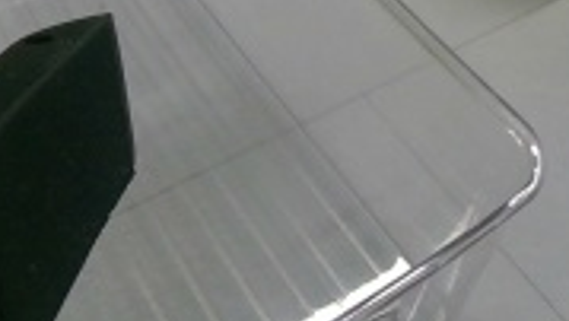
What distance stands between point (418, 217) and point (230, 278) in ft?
0.175

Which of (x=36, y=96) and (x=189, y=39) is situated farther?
(x=189, y=39)

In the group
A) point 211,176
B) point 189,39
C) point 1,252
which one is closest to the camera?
point 1,252

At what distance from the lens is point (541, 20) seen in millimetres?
236

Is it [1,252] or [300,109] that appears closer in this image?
[1,252]

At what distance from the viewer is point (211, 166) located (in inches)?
7.91

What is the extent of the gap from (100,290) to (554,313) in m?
0.115

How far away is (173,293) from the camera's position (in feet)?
0.587

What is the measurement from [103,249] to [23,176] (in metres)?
0.112

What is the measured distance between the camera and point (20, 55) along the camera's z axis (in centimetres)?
8.8

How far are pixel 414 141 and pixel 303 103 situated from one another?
3.6 cm

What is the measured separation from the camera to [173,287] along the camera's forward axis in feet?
0.590

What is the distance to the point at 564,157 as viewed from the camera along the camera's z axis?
203mm

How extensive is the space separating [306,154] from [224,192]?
0.026 m

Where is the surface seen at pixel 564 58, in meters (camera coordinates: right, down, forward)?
(0.097, -0.035, 0.226)

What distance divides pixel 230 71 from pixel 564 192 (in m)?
0.109

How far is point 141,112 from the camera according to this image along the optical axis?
8.35 inches

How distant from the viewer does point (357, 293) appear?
0.178m

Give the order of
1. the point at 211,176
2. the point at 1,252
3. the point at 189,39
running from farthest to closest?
the point at 189,39, the point at 211,176, the point at 1,252

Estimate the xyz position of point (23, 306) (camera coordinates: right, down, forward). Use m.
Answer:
(-0.027, 0.015, 0.079)

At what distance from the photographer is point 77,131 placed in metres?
0.089

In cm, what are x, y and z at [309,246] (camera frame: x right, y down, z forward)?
(0.7, 2.3, 18.6)

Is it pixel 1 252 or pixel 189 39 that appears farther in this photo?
pixel 189 39
